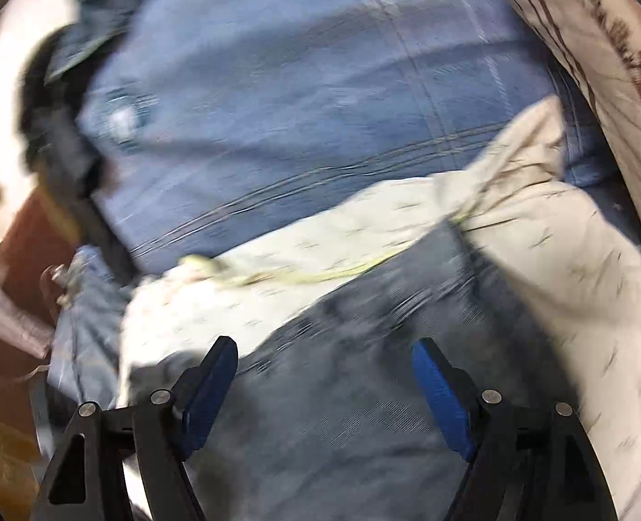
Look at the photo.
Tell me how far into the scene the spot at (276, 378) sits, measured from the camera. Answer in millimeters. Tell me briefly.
Roughly 214 mm.
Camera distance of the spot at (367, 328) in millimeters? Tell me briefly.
Roughly 216 mm.
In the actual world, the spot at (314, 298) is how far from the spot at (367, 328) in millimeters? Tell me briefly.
Best guess: 96 mm.
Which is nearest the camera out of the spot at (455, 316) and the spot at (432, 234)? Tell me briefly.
It's the spot at (455, 316).
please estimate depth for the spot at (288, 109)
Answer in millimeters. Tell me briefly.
About 268 mm.
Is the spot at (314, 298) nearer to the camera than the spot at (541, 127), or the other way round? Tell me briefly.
The spot at (541, 127) is nearer the lens.
